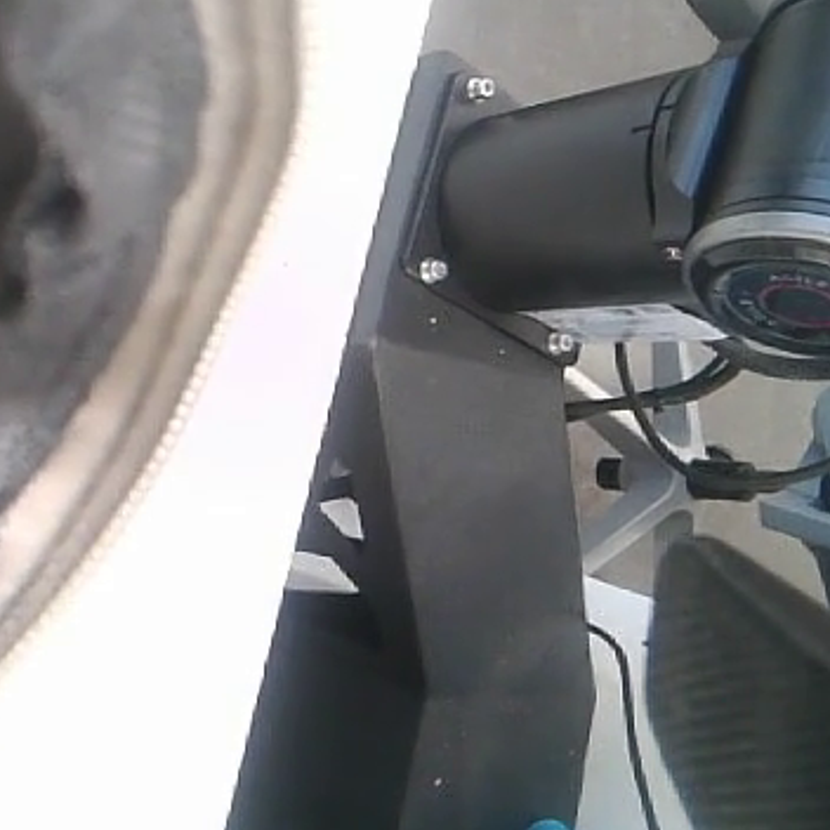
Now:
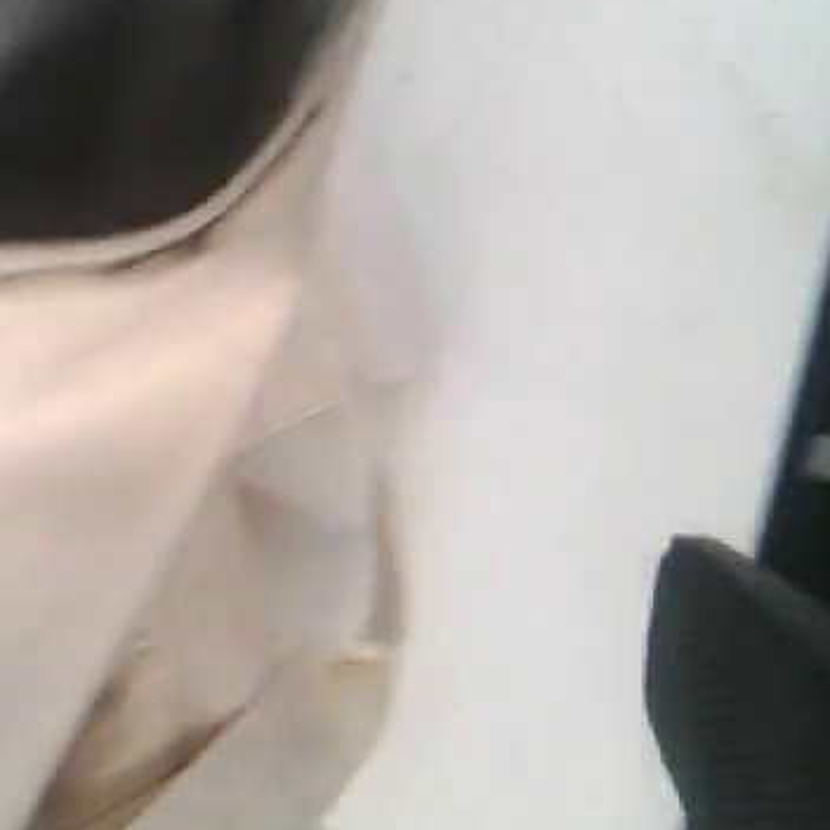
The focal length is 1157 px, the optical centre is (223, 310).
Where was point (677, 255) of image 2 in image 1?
[247, 405]
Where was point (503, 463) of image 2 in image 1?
[69, 653]
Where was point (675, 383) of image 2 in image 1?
[244, 541]
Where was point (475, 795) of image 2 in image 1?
out of view
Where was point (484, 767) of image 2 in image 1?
out of view
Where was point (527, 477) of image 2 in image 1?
[94, 665]
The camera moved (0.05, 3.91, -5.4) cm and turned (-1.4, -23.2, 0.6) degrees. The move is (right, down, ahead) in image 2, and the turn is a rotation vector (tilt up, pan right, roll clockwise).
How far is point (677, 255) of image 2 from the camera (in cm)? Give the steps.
Same point in image 1: (247, 405)
Lens distortion: small
With the camera's turn undone = (247, 405) rotated by (1.4, 23.2, -0.6) degrees = (748, 381)
Disparity in y = 381 - 255 = 126 px
Pixels from centre = 381 - 310 = 71 px
Depth = (focal length * move down - pixels from centre * move ahead) / disparity = (1157 * 3.91 - 71 * (-5.4)) / 126 = (4523.87 - (-383.4)) / 126 = 4907.27 / 126 = 38.9 cm
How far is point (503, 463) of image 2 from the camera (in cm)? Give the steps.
Same point in image 1: (69, 653)
Lens distortion: small
With the camera's turn undone = (69, 653) rotated by (1.4, 23.2, -0.6) degrees = (549, 631)
Disparity in y = 631 - 463 = 168 px
Pixels from centre = 631 - 310 = 321 px
Depth = (focal length * move down - pixels from centre * move ahead) / disparity = (1157 * 3.91 - 321 * (-5.4)) / 168 = (4523.87 - (-1733.4)) / 168 = 6257.27 / 168 = 37.2 cm
